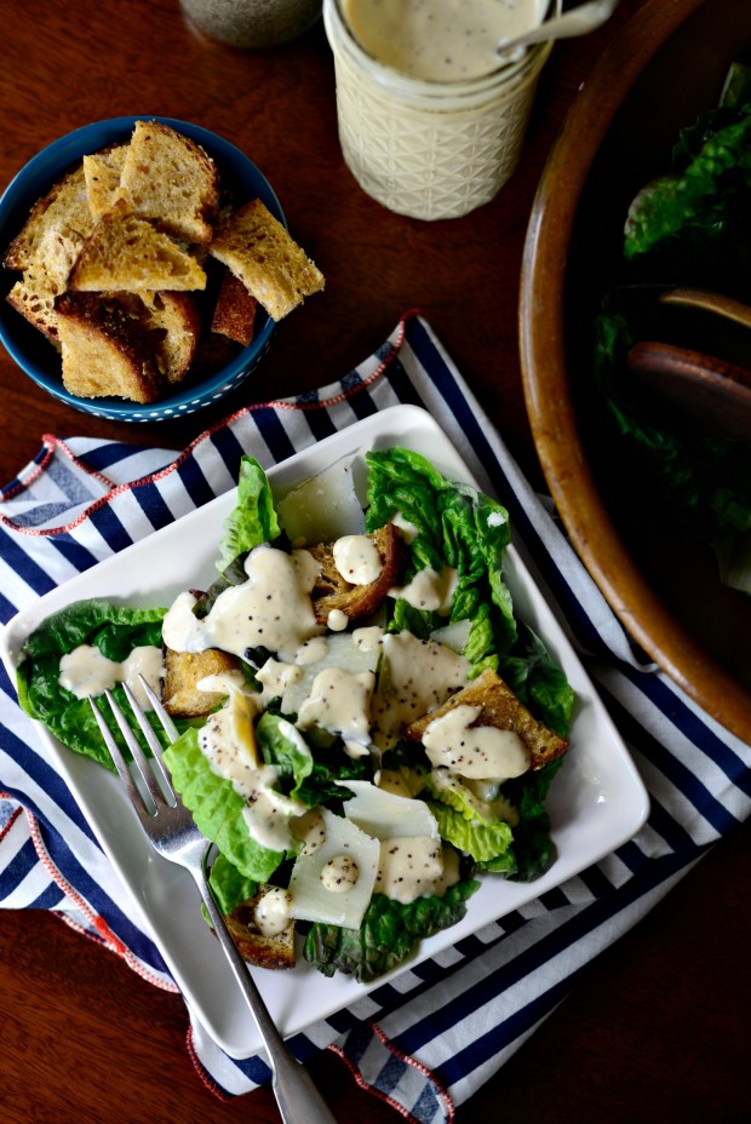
Give the depth of the shaved parmesan cheese located at (x=319, y=865) relative to the camera.
65.5 cm, roughly.
The toasted bread piece located at (x=499, y=717) is how far from the camera?
64.6 cm.
Depth of the fork tines from the viewer?
66.5 cm, roughly.
Please tell me the depth of the surface at (x=371, y=313) as seen from the camera.
Roughly 69.2 cm from the viewpoint.
The toasted bread piece located at (x=499, y=717) is how far from the fork tines located at (x=141, y=761)?
Somewhere around 14.5 cm.
